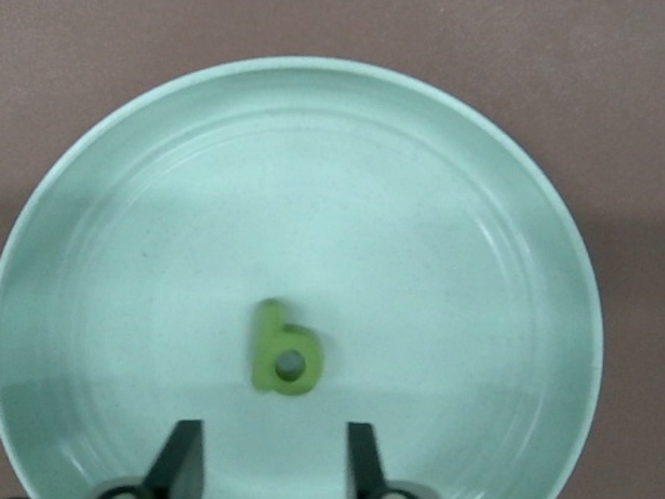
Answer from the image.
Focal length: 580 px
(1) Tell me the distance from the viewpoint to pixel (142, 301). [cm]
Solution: 19.3 centimetres
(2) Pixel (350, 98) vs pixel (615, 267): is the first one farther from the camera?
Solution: no
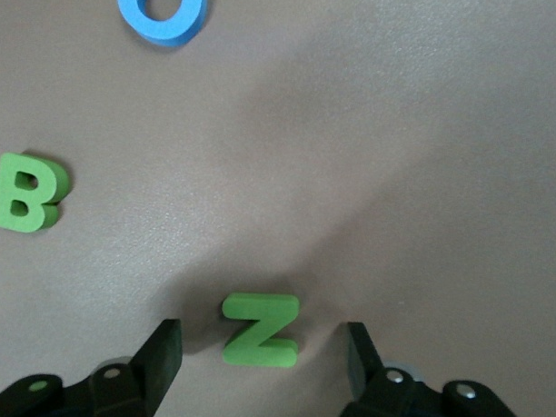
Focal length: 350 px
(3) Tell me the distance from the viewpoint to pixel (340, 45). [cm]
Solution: 14.0 centimetres
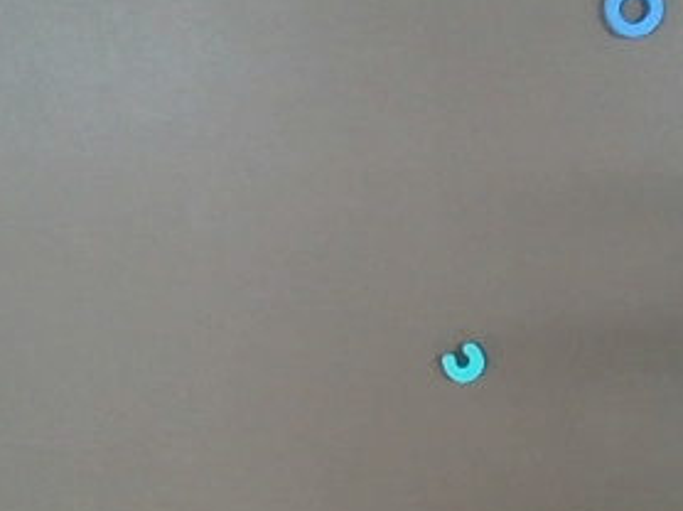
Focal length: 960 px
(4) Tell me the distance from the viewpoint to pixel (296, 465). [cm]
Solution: 60.6 centimetres
